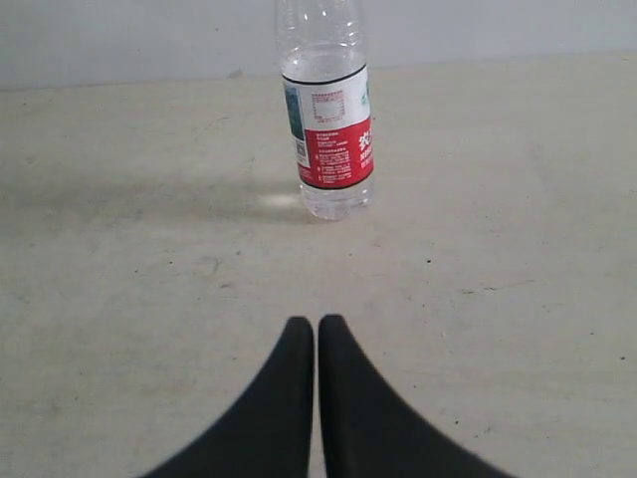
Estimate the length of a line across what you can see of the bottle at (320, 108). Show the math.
Real size: about 6.2 cm
Edges: (288, 111), (369, 105)
Size in the image = sqrt((369 - 288)^2 + (111 - 105)^2) = 81 px
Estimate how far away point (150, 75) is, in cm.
71.1
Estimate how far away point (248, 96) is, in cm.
63.7
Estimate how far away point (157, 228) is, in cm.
43.3
